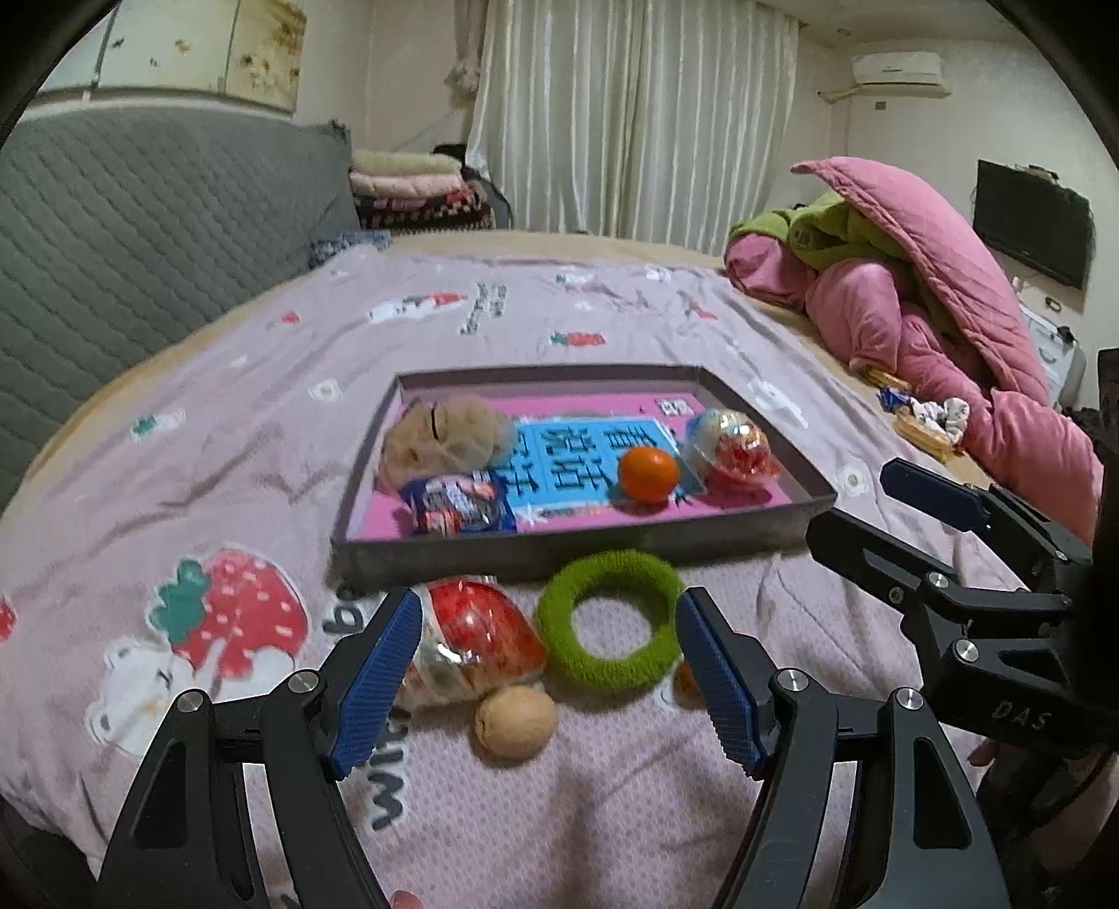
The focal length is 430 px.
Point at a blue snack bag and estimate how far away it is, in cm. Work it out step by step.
Pixel: (458, 505)
Edges: (407, 506), (506, 501)
Span in pixels = sqrt((506 - 407)^2 + (506 - 501)^2) = 99 px
True span ≈ 5.4 cm
Depth = focal length * true span / span in pixels = 430 * 5.4 / 99 = 23.5 cm
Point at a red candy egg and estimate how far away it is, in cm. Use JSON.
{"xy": [482, 644], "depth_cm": 15.4}
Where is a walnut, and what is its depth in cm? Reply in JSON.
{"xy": [515, 722], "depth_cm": 14.5}
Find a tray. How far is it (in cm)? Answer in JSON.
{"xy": [552, 553], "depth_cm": 21.5}
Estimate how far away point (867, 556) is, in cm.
10.1
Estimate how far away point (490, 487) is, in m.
0.248
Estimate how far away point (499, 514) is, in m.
0.222
